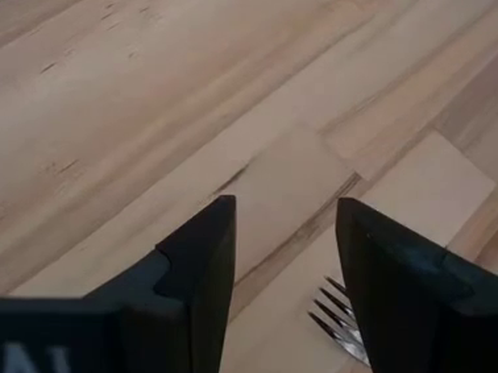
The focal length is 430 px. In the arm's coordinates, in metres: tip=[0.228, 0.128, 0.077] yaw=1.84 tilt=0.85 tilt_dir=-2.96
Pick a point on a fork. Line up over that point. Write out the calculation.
Fork: pixel (345, 335)
Going straight down, the gripper lands at: (259, 281)
Gap right in the picture ≈ 0.036 m
Gap up in the picture ≈ -0.020 m
Picture right, in the arm's axes = (cos(yaw), sin(yaw)) = (cos(1.84), sin(1.84)) = (-0.266, 0.964)
Picture up, in the arm's axes = (-sin(yaw), cos(yaw)) = (-0.964, -0.266)
Move = gap right × picture right + gap up × picture up = 0.036 × (-0.266, 0.964) + (-0.020) × (-0.964, -0.266) = (0.010, 0.040) m
New position = tip + move = (0.228, 0.128) + (0.010, 0.040) = (0.238, 0.168) m
Length of the move = √(0.010² + 0.040²) = 0.041 m
Lined up before the move (within 0.02 m)? 0.041 ≥ 0.02, so no
